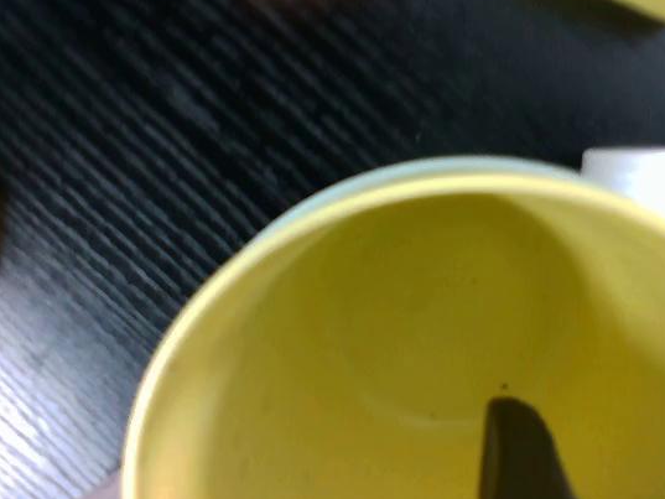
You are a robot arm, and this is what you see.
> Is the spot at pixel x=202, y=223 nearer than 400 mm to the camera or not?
Yes.
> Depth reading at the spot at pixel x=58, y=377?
193 mm.
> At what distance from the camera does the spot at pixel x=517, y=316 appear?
172 mm.
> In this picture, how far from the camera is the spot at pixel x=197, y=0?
171 mm.
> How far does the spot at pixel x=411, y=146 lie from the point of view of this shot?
172 mm.
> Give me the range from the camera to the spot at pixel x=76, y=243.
186 mm.
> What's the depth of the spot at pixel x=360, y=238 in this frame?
168 mm.
